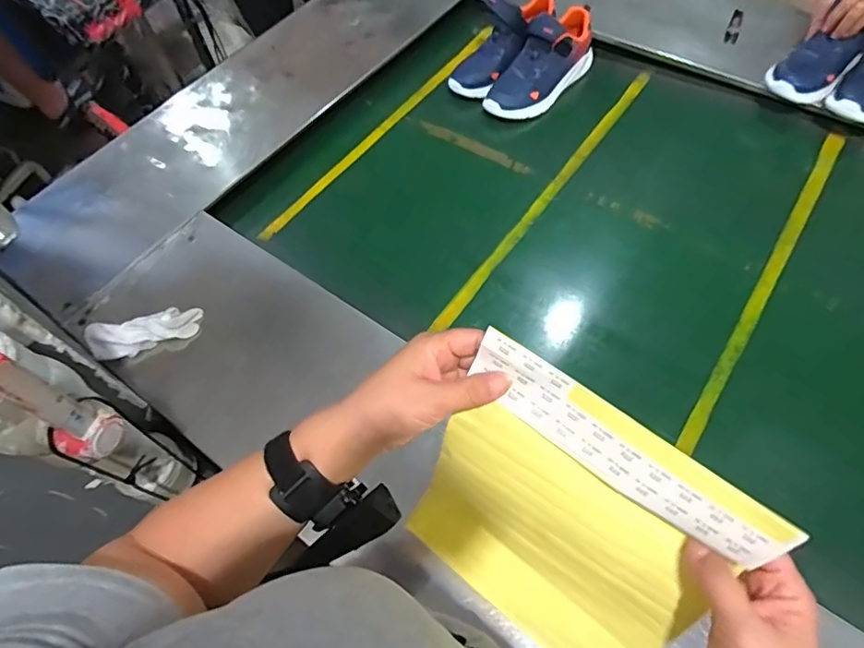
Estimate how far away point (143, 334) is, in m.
0.718
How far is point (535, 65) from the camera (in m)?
0.943
